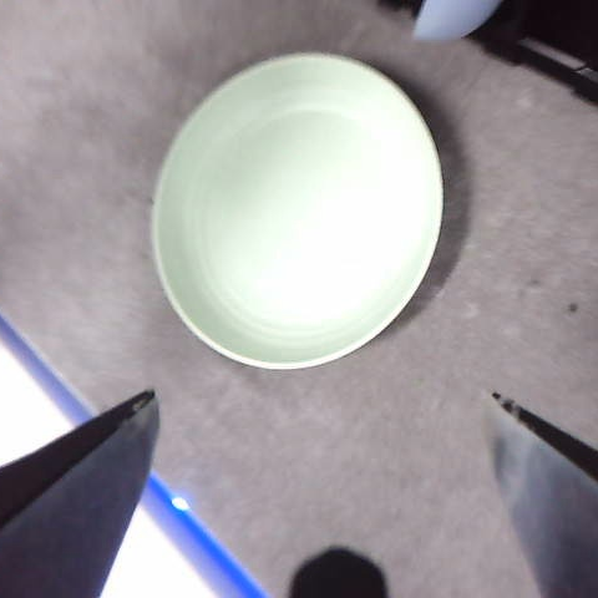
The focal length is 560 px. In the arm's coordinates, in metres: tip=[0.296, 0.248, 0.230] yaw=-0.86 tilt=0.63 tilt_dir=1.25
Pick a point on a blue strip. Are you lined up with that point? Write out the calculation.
Blue strip: at (223, 573)
Going straight down, the gripper lands at: (454, 395)
Error right in the image ≈ -0.156 m
Error up in the image ≈ -0.119 m
Image right, in the arm's axes = (cos(yaw), sin(yaw)) = (cos(-0.86), sin(-0.86)) = (0.652, -0.758)
Image up, in the arm's axes = (-sin(yaw), cos(yaw)) = (0.758, 0.652)
Move = error right × image right + error up × image up = -0.156 × (0.652, -0.758) + (-0.119) × (0.758, 0.652) = (-0.192, 0.041) m
New position = tip + move = (0.296, 0.248) + (-0.192, 0.041) = (0.104, 0.289) m
Length of the move = √((-0.192)² + 0.041²) = 0.196 m
Lined up (within 0.02 m)? 0.196 ≥ 0.02, so no
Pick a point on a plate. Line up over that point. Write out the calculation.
Plate: at (298, 208)
Going straight down, the gripper lands at: (454, 395)
Error right in the image ≈ -0.098 m
Error up in the image ≈ 0.122 m
Image right, in the arm's axes = (cos(yaw), sin(yaw)) = (cos(-0.86), sin(-0.86)) = (0.652, -0.758)
Image up, in the arm's axes = (-sin(yaw), cos(yaw)) = (0.758, 0.652)
Move = error right × image right + error up × image up = -0.098 × (0.652, -0.758) + 0.122 × (0.758, 0.652) = (0.029, 0.154) m
New position = tip + move = (0.296, 0.248) + (0.029, 0.154) = (0.325, 0.402) m
Length of the move = √(0.029² + 0.154²) = 0.157 m
Lined up before moving (within 0.02 m)? 0.157 ≥ 0.02, so no
